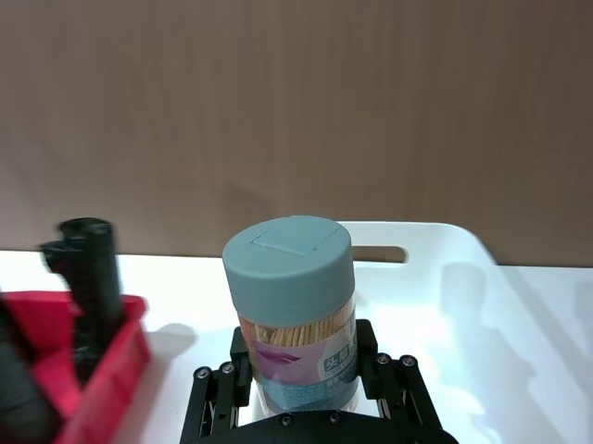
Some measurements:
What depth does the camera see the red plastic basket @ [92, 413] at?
0.275 m.
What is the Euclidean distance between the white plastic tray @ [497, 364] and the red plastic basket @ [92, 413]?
0.325 m.
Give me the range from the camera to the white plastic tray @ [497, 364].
0.302 m.
